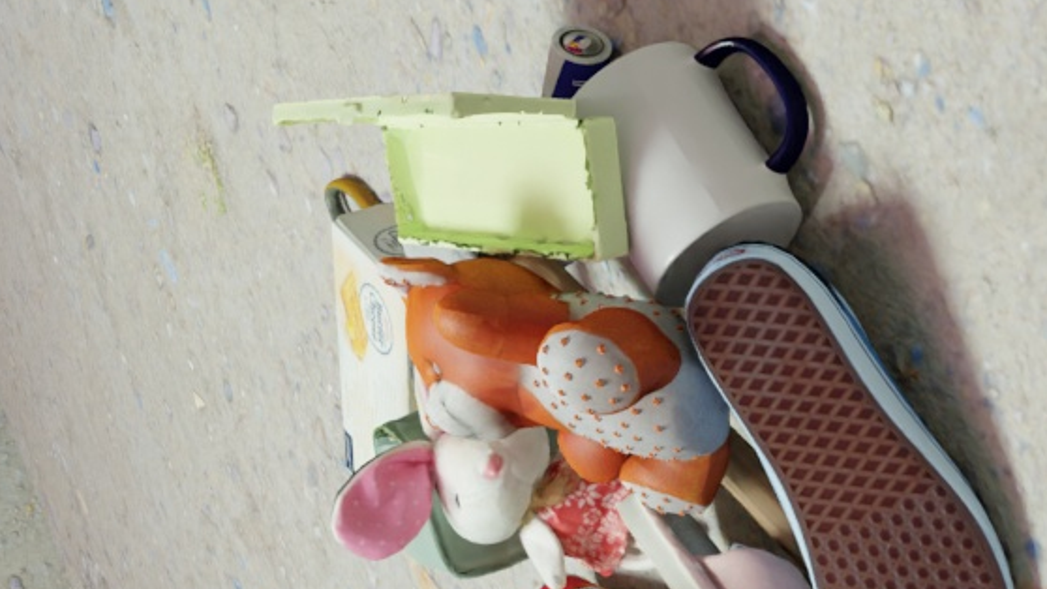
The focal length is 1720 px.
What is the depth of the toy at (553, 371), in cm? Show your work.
Endpoints: (383, 277), (727, 411)
True size ~ 17.7 cm
Size in pixels = sqrt((727 - 383)**2 + (411 - 277)**2) = 369 px
Distance from the camera = focal length * true size / size in pixels = 1720 * 17.7 / 369 = 82.5 cm
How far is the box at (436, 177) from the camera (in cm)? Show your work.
Endpoints: (273, 119), (617, 137)
True size ~ 16.6 cm
Size in pixels = sqrt((617 - 273)**2 + (137 - 119)**2) = 344 px
Distance from the camera = focal length * true size / size in pixels = 1720 * 16.6 / 344 = 83.0 cm
